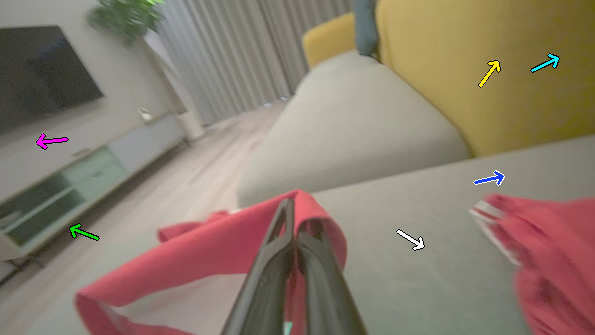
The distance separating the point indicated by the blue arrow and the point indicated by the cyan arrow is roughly 21.7 cm.
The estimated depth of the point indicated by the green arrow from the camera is 199.5 cm.
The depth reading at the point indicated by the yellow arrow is 39.0 cm.
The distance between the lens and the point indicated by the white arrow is 23.1 cm.
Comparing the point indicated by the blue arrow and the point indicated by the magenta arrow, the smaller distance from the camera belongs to the point indicated by the blue arrow.
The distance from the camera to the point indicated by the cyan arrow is 34.7 cm.
